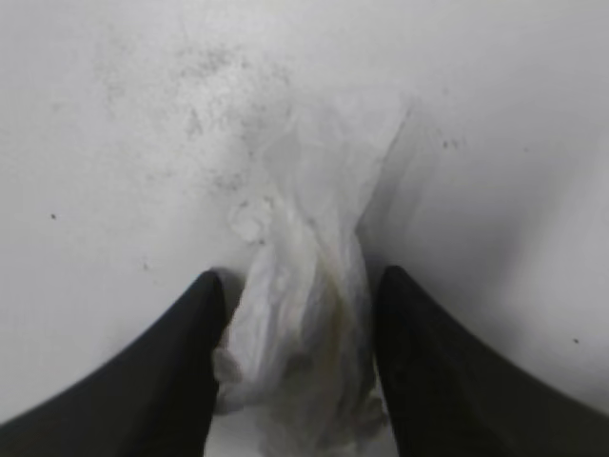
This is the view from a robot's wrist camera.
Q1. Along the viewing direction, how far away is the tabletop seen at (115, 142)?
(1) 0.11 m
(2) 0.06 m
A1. (1) 0.11 m

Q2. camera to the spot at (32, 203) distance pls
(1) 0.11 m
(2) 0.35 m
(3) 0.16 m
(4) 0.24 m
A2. (1) 0.11 m

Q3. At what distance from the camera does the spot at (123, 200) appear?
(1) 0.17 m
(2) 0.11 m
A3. (2) 0.11 m

